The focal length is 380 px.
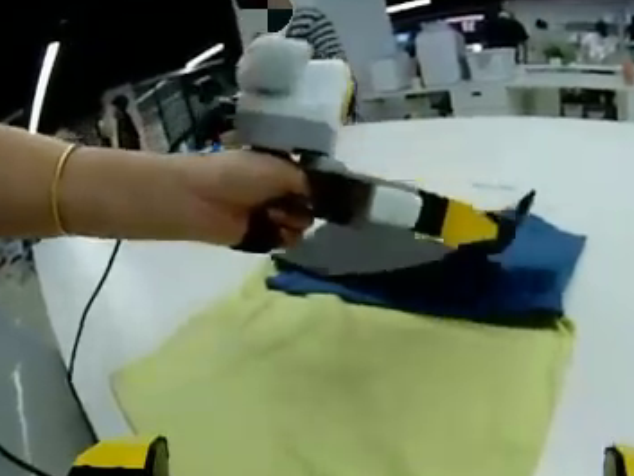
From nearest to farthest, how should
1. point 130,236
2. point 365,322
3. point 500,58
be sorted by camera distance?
point 130,236
point 365,322
point 500,58

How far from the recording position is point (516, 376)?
8.13 inches

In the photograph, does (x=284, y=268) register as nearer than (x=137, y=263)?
Yes

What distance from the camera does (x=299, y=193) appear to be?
8.82 inches

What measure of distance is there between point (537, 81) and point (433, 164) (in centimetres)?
202.2

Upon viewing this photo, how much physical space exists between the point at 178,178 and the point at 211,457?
182 mm

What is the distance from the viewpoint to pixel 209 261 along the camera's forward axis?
53.3cm

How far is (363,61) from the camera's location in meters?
3.158

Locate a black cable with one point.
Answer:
[81,326]

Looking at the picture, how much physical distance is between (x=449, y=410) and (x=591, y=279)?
0.175 metres

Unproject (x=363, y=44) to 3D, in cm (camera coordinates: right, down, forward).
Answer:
(36.4, -177.4, 314.7)

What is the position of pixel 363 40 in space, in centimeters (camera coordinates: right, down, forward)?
(36.3, -181.4, 314.7)

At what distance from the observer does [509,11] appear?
4.220 meters

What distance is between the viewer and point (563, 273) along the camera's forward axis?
275mm

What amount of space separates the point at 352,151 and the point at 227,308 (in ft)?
2.115

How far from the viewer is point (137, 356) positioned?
0.365 m

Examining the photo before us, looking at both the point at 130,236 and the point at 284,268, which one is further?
the point at 284,268

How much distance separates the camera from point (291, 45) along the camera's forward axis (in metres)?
0.213
